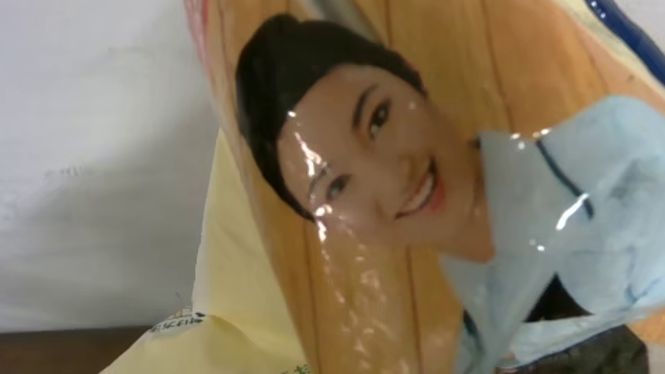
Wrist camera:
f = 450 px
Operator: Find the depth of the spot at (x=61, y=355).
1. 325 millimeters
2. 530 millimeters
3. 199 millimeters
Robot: 1
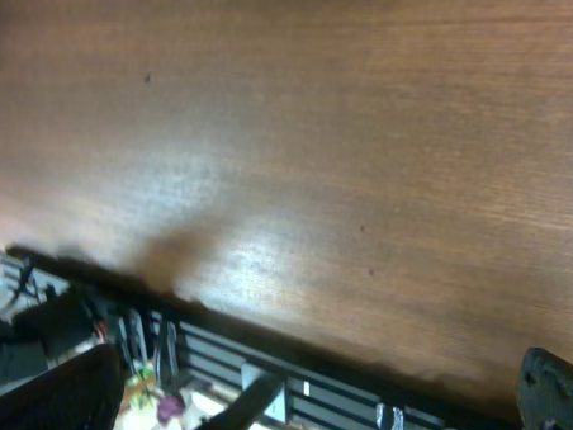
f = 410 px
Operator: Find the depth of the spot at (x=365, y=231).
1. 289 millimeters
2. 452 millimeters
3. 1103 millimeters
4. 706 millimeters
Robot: 1
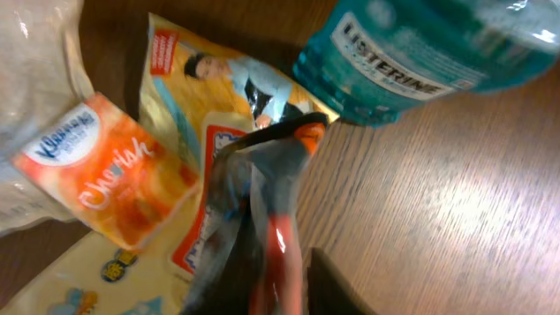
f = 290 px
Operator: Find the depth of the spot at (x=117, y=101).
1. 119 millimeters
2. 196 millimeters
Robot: 2
